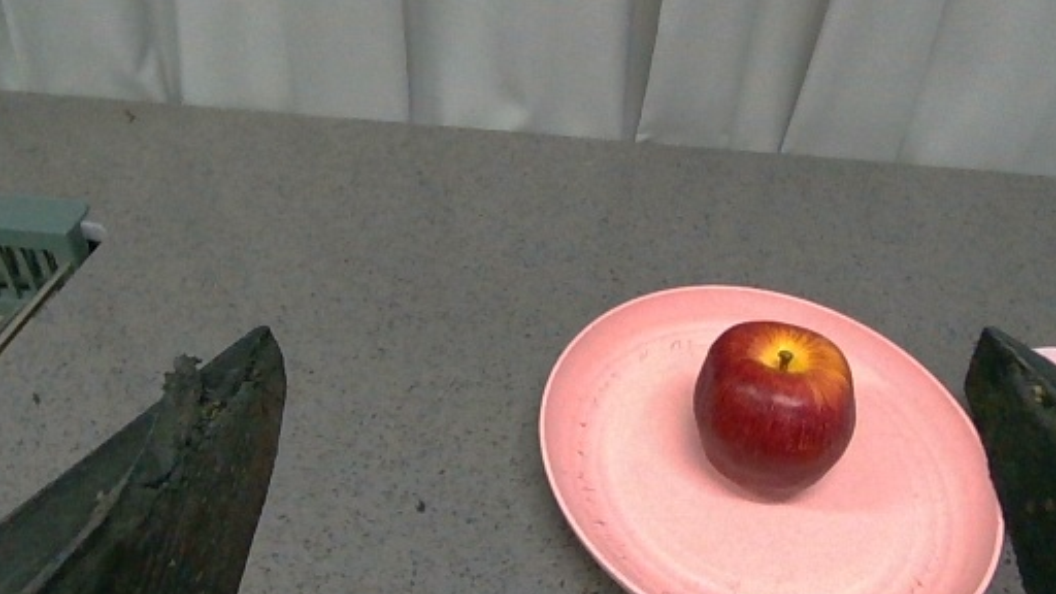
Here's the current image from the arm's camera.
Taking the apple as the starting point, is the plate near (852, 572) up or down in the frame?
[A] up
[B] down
[B]
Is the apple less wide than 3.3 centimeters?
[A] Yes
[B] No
[B]
